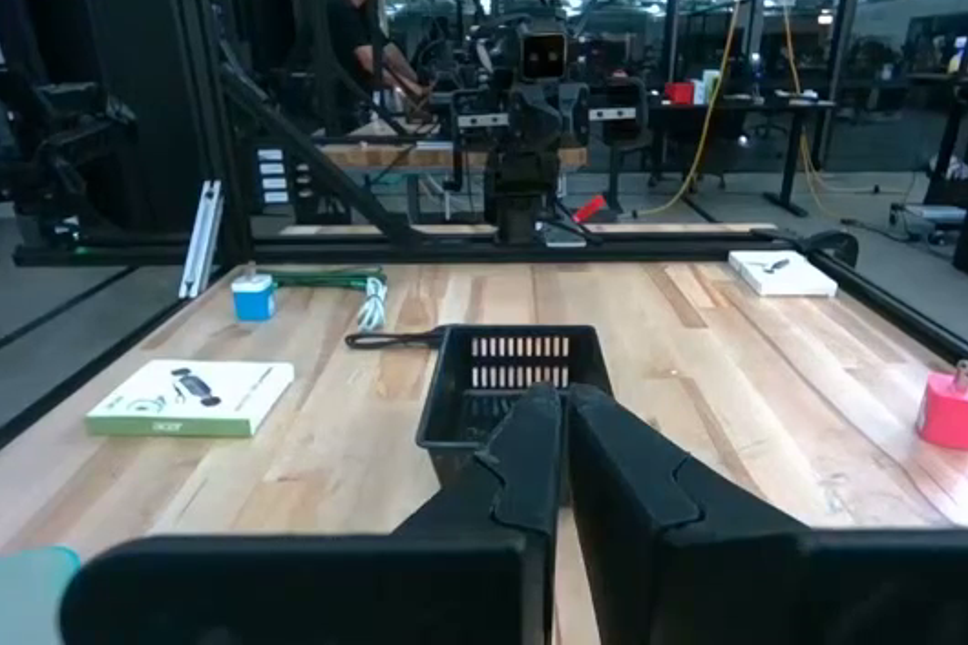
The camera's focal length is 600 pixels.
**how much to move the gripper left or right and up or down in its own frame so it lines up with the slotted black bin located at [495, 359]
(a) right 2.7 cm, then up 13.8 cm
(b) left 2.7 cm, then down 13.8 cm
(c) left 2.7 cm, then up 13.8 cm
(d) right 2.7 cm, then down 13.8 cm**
(b) left 2.7 cm, then down 13.8 cm

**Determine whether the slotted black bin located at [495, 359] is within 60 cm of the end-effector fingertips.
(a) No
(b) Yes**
(b) Yes

